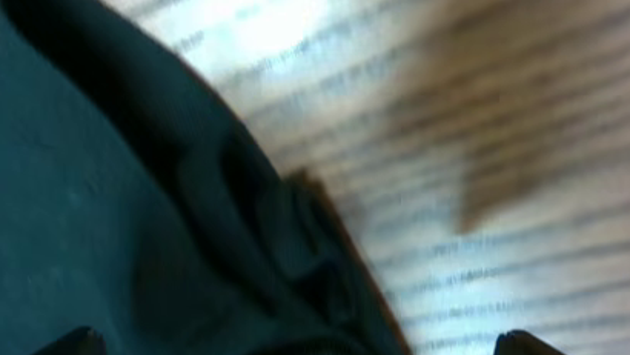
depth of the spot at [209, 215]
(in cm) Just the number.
12.0
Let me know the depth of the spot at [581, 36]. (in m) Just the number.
0.099
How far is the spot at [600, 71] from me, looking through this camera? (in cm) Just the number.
10.1
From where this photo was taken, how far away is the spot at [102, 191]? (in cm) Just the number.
12.2
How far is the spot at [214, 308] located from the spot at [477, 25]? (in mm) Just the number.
91
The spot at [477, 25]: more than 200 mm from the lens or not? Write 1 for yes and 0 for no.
0
